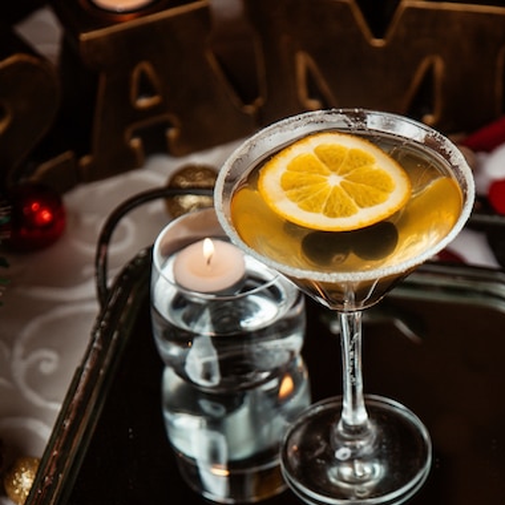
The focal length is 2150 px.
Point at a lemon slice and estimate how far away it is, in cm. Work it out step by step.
Position in the image: (334, 182)
Edge pixels: (259, 180), (409, 186)
Apparent size = √((409 − 259)² + (186 − 180)²) = 150 px
Real size ≈ 6.2 cm
Depth = focal length × real size / apparent size = 2150 × 6.2 / 150 = 88.9 cm
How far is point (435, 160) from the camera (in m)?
0.896
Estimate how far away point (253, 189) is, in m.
0.891
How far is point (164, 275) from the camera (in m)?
0.961
